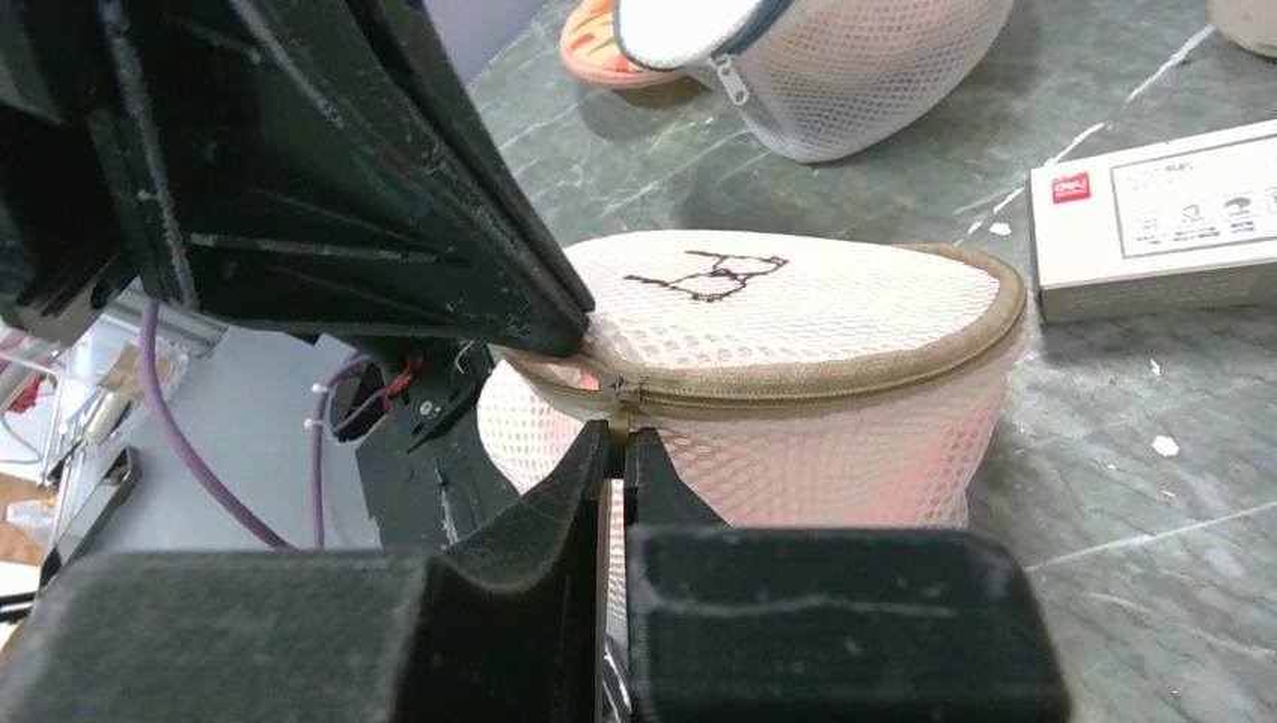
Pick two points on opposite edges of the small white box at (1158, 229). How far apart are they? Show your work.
Actual span: about 6.1 cm
Edges: (1150, 145), (1166, 311)
Span in pixels = sqrt((1166 - 1150)^2 + (311 - 145)^2) = 167 px
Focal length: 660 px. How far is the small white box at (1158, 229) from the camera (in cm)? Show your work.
Distance from the camera = focal length * actual span / span in pixels = 660 * 6.1 / 167 = 24.1 cm
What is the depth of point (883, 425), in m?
0.15
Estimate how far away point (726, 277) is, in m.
0.19
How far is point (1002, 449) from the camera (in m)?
0.25
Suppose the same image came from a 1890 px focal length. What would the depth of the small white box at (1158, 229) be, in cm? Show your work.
Distance from the camera = focal length * actual span / span in pixels = 1890 * 6.1 / 167 = 69.0 cm
